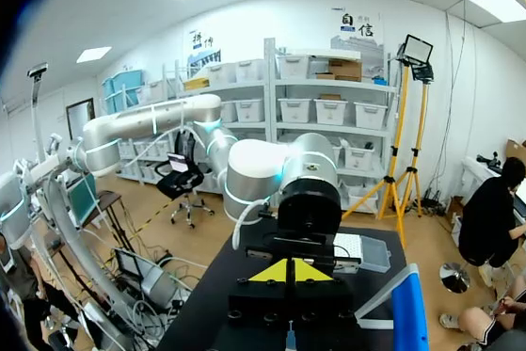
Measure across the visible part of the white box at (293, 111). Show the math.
Actual size ≈ 25.1 cm
Edge pixels: (281, 111), (309, 111)
Size in pixels = 309 - 281 = 28 px
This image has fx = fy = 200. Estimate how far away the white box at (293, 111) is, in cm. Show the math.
Depth = focal length × actual size / size in pixels = 200 × 25.1 / 28 = 179.3 cm
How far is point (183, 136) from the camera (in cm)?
185.5
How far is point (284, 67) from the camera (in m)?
1.555
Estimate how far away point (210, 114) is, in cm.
58.0
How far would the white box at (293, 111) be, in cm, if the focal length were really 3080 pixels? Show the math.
Depth = focal length × actual size / size in pixels = 3080 × 25.1 / 28 = 2761.0 cm
